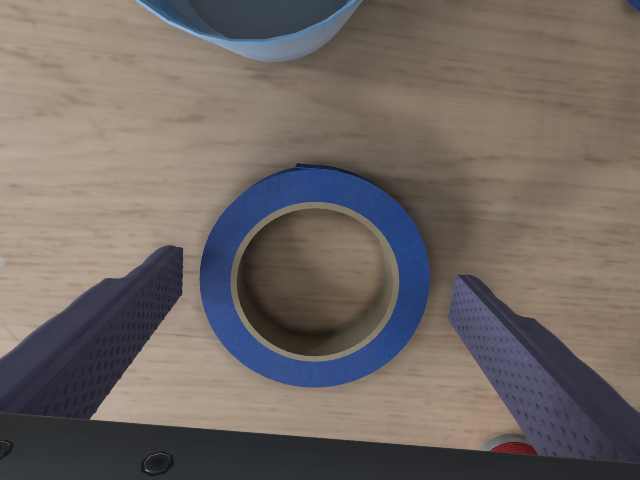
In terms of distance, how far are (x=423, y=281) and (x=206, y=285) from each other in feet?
0.346

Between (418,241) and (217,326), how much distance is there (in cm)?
10.7

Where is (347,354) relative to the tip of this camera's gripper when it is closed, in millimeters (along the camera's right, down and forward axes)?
(14, 37, 13)

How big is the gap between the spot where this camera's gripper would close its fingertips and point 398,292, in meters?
0.039

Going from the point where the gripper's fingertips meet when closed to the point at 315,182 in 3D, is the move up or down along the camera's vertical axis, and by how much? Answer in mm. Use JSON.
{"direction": "up", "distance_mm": 48}

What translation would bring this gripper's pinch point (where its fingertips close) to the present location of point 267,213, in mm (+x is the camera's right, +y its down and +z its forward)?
(-24, -33, -5)

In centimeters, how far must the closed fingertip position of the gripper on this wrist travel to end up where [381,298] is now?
4.2

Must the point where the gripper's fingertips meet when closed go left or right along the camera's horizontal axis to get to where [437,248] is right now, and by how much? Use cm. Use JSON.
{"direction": "right", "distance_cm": 6.4}

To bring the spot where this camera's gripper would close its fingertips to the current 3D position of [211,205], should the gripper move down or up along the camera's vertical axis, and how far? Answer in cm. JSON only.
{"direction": "up", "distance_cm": 3.9}

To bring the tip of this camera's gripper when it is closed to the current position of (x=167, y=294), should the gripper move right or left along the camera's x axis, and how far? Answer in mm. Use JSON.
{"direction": "left", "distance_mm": 64}

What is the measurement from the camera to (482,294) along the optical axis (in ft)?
0.602

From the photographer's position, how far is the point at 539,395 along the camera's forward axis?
5.05 inches

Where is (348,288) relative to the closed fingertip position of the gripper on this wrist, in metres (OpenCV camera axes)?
(0.016, 0.006, 0.031)

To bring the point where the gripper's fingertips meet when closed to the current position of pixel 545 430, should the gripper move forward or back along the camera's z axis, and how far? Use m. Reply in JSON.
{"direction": "back", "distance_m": 0.082}

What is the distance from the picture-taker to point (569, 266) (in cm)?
23.7

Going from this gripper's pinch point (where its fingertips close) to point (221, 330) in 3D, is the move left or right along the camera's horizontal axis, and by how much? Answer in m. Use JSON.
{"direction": "left", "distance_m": 0.049}

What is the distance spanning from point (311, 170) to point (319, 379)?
10.7 cm

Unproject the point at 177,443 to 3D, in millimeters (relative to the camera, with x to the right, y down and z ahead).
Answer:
(-23, 33, 70)

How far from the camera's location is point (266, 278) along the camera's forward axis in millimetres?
236

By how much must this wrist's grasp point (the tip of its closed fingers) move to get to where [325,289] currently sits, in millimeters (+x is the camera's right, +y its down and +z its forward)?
(3, 6, 31)
